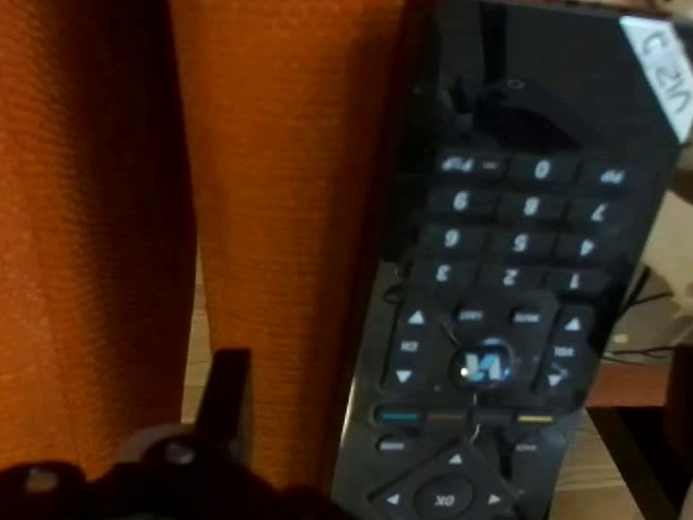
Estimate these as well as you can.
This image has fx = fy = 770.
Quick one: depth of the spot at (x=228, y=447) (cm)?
~12.2 centimeters

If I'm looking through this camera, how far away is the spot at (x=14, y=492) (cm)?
~10.2 centimeters

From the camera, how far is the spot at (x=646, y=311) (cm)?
~29.1 centimeters

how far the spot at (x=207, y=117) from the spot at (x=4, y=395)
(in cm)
~8.2 centimeters

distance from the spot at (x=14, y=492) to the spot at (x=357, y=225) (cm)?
~9.1 centimeters

